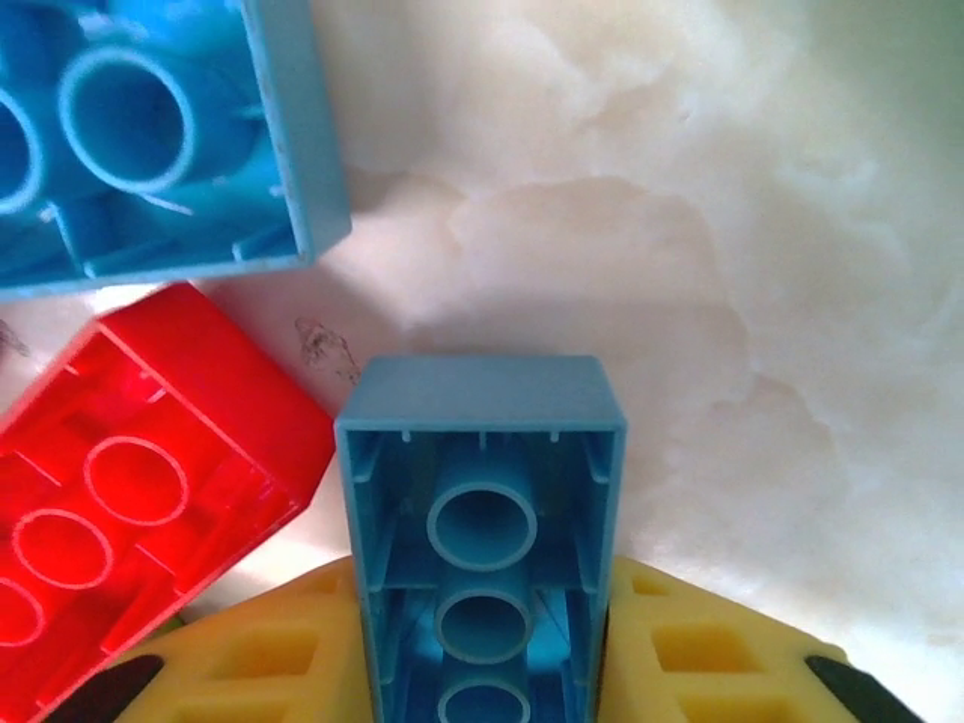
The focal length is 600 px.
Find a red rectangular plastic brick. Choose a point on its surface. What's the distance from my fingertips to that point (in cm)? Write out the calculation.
Where the fingertips would meet: pixel (486, 591), depth ≈ 9.3 cm
Red rectangular plastic brick: pixel (161, 448), depth ≈ 7.0 cm
Ahead = object depth - fingertip depth = 7.0 - 9.3 = -2.3 cm
Right of the fingertips ≈ -3.9 cm
Down from the fingertips ≈ -2.6 cm
Total distance = √(ahead² + right² + down²) = √((-2.3)² + (-3.9)² + (-2.6)²) = 5.2 cm
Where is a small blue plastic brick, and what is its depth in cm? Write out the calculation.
Position in the image: (484, 460)
Edges: (351, 539), (612, 539)
Apparent size = 612 - 351 = 261 px
Real size ≈ 3.2 cm
Depth = focal length · real size / apparent size = 600 · 3.2 / 261 = 7.4 cm
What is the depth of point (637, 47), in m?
0.07
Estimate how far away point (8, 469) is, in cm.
7.8
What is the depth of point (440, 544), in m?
0.07
